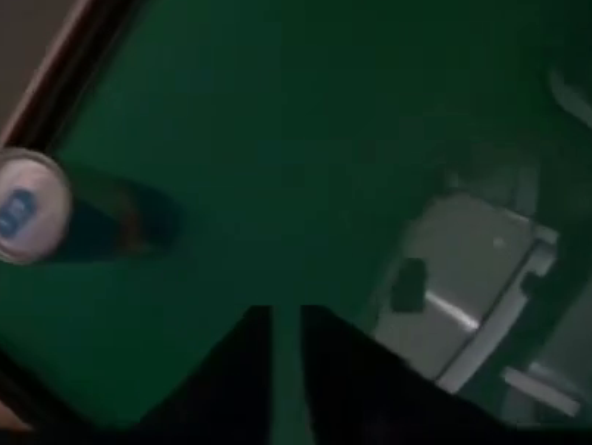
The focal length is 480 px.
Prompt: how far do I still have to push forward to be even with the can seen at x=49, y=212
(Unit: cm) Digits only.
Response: 10.4

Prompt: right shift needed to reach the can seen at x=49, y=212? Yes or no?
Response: no

